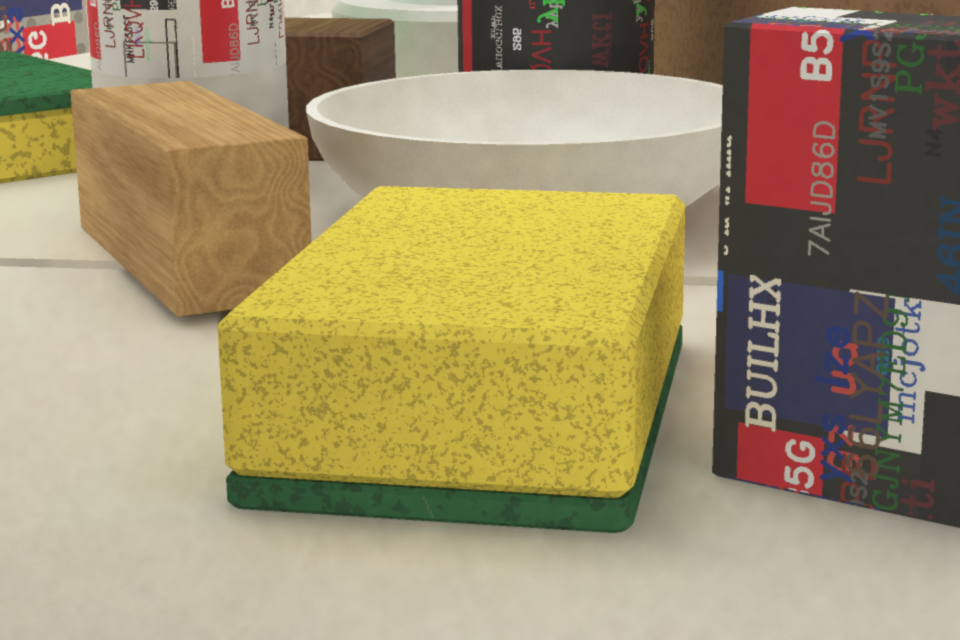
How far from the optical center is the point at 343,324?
0.296 m

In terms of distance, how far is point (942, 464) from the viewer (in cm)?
29.5

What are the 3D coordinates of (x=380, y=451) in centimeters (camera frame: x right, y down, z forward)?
(-1.7, 2.2, 30.0)

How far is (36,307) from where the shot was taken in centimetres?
43.6

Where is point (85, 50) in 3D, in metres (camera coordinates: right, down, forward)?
(-0.222, -0.152, 0.987)

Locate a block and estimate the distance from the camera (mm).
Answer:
[190, 191], 411 mm

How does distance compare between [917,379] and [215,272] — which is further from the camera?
[215,272]

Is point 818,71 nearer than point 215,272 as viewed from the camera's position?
Yes

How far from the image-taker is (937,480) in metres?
0.296

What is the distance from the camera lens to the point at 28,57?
653 mm

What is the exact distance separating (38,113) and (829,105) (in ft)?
1.140

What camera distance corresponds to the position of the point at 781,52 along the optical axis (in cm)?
29.3

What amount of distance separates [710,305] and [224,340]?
16.5 cm

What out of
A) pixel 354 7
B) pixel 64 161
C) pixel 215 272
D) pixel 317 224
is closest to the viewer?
pixel 215 272

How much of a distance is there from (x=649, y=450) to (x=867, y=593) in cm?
6.1

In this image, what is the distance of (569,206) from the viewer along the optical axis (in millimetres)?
378

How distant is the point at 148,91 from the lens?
49.1cm

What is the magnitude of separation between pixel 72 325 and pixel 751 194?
18.8 centimetres

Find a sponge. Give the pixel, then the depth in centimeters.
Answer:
[460, 360], 29.2 centimeters
